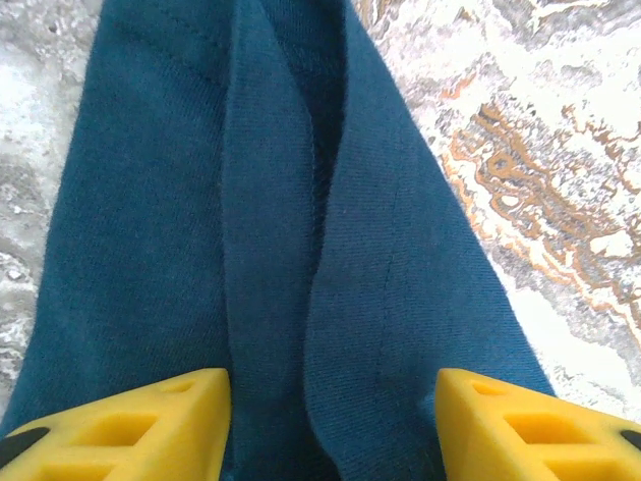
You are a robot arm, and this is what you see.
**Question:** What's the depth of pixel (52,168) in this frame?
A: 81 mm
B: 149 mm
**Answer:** A

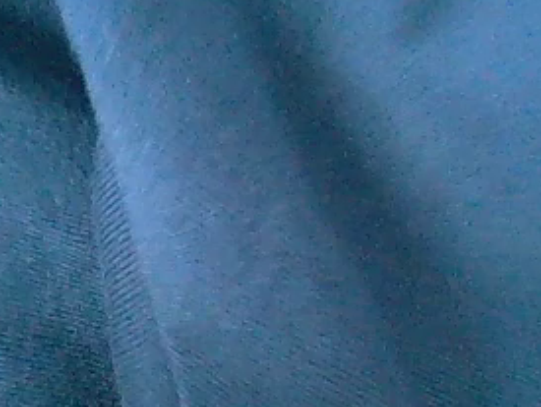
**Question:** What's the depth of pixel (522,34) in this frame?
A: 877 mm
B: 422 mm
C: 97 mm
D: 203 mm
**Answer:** C

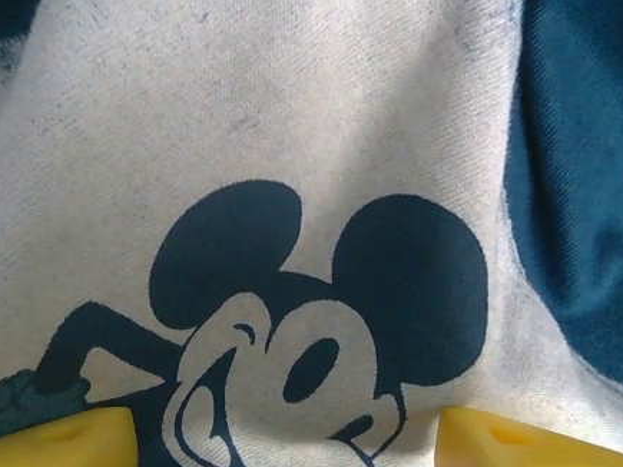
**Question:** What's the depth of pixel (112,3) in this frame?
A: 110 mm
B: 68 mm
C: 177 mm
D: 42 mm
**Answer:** B

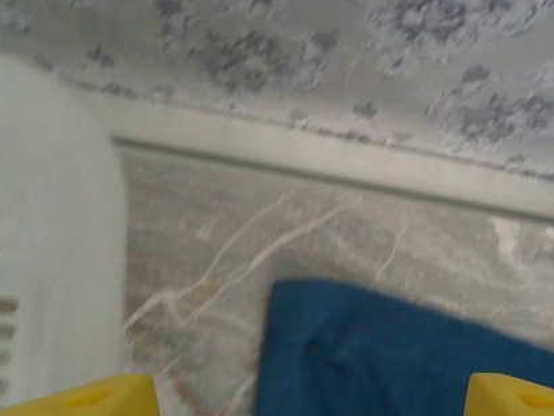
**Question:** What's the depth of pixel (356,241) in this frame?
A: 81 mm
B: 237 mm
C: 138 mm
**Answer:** B

